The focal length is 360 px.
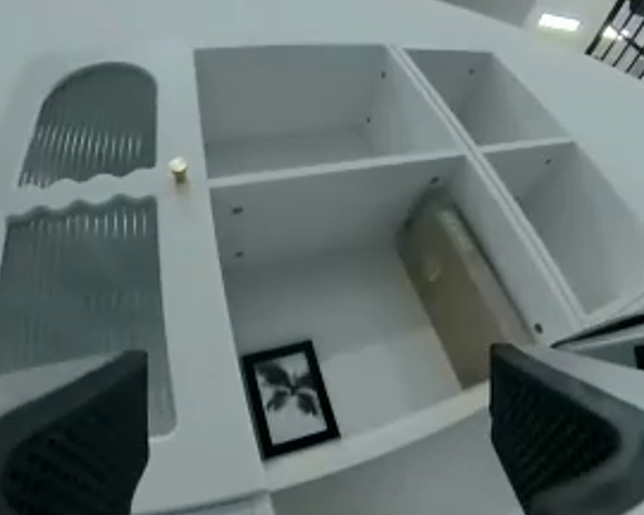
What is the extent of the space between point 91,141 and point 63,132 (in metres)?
0.05

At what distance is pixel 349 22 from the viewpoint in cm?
115.0

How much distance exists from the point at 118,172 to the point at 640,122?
1963mm

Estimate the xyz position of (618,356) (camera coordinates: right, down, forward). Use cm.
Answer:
(19.1, 7.3, 19.9)

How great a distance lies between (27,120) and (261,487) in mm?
536

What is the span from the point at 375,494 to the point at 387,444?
0.26 metres

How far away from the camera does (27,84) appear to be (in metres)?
0.43

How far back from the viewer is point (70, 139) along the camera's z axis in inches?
15.84

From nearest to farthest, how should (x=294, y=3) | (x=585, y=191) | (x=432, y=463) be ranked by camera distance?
(x=432, y=463), (x=585, y=191), (x=294, y=3)

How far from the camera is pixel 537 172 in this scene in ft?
2.16

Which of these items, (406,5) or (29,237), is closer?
(29,237)

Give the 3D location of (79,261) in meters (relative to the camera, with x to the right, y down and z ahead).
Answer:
(-0.250, 0.013, 0.337)

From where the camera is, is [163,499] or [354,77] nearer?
[163,499]

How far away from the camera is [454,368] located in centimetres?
60.9

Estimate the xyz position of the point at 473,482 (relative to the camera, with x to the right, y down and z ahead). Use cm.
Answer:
(23.5, 36.9, 52.9)

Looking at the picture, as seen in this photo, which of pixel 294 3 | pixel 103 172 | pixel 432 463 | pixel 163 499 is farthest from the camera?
pixel 294 3

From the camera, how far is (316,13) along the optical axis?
1148 millimetres

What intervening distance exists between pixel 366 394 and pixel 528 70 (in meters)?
1.42

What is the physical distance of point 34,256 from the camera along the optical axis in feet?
1.08

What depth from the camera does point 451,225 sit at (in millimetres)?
541

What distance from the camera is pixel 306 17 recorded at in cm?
112.0

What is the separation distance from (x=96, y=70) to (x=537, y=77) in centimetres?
153.4

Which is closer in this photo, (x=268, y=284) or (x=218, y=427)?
(x=218, y=427)
